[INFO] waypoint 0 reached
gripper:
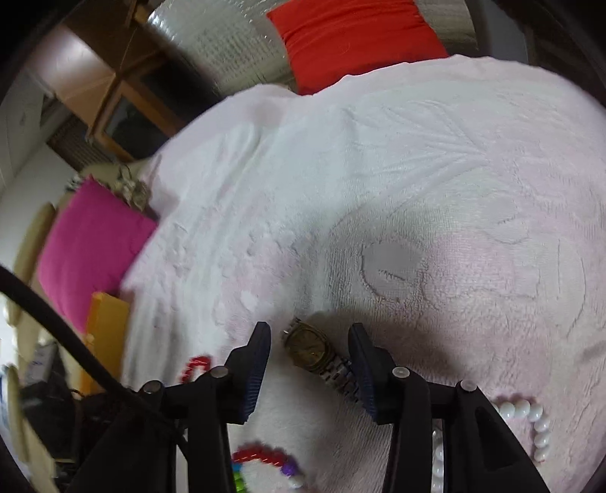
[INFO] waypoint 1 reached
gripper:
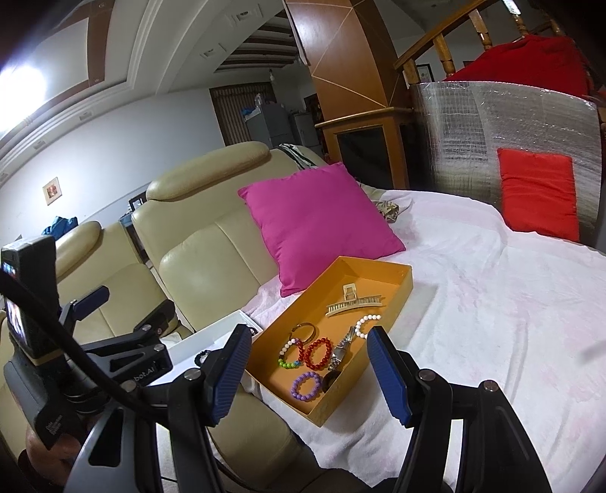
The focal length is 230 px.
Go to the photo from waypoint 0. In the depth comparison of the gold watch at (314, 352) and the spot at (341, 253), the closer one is the gold watch at (314, 352).
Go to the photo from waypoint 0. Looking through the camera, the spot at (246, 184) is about 27.4cm away.
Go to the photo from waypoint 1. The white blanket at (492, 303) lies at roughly 36.7cm from the camera.
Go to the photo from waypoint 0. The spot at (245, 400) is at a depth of 7.1cm.
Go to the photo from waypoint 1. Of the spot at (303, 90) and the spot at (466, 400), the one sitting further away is the spot at (303, 90).
